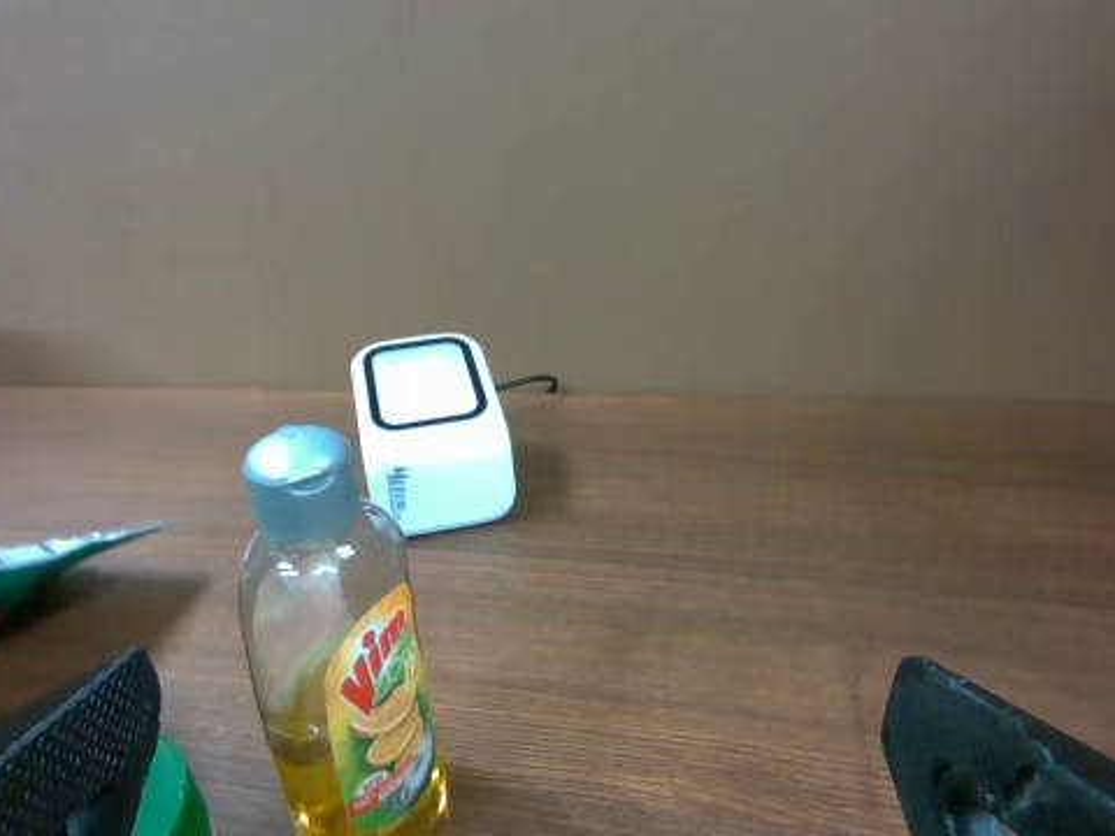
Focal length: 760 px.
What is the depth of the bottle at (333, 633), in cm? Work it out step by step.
Actual span ≈ 5.3 cm
Endpoints: (247, 649), (414, 620)
Span in pixels = √((414 − 247)² + (649 − 620)²) = 169 px
Distance from the camera = focal length × actual span ÷ span in pixels = 760 × 5.3 ÷ 169 = 23.8 cm
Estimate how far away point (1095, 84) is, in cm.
47.5
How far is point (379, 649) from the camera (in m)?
0.241
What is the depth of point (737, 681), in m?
0.341
